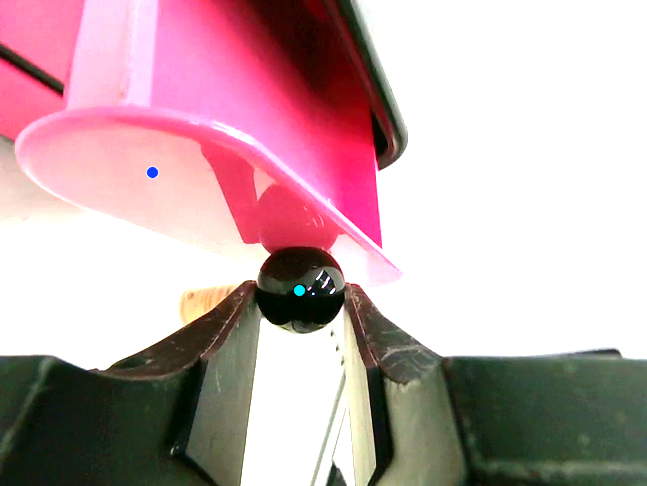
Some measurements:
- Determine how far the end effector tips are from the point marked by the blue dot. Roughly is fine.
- Around 8cm, I'd say.
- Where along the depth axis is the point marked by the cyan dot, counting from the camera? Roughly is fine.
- Looks like 13cm.
